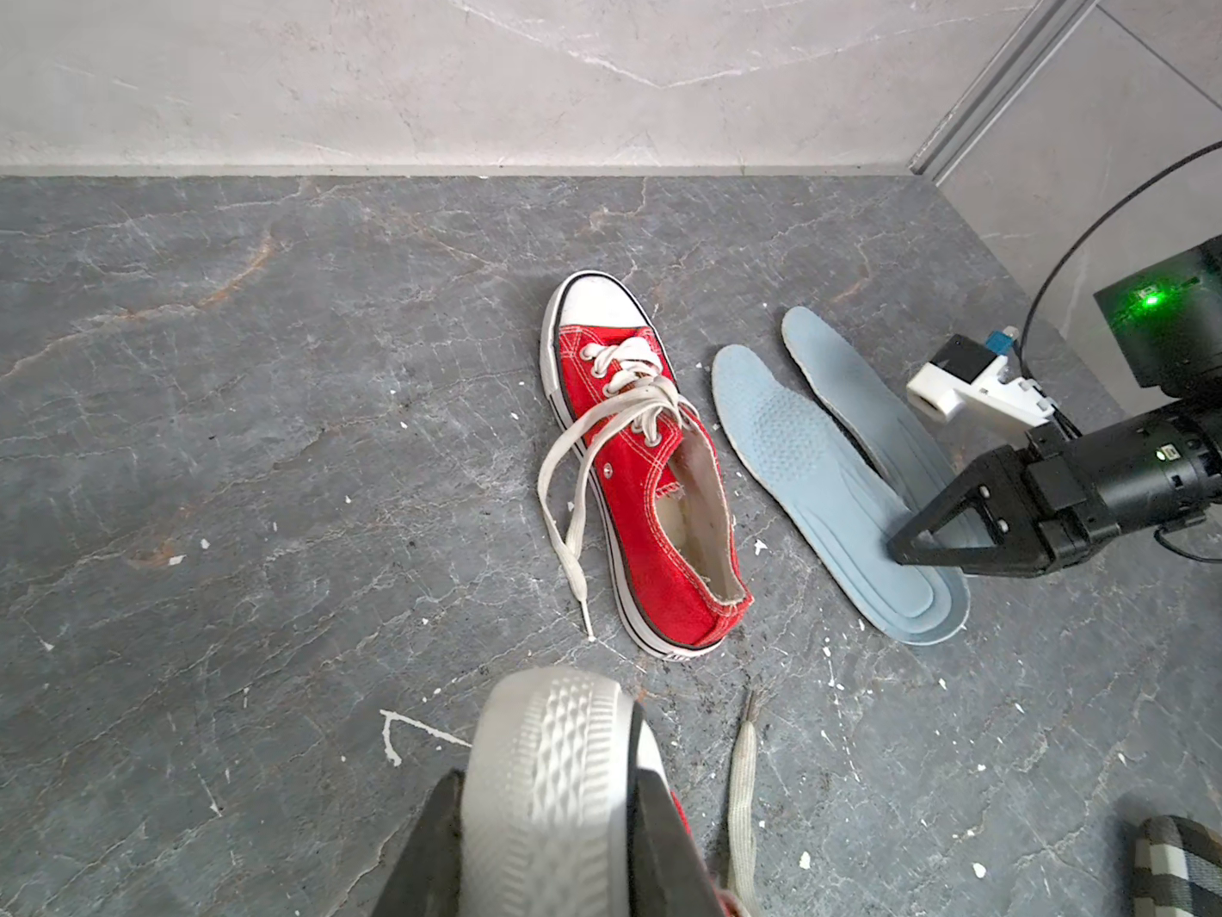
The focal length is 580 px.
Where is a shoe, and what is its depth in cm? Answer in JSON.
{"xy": [633, 425], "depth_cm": 32.8}
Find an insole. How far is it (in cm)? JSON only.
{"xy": [794, 450], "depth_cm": 42.8}
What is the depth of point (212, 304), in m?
0.361
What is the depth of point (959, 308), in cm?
59.1
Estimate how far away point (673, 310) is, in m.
0.475
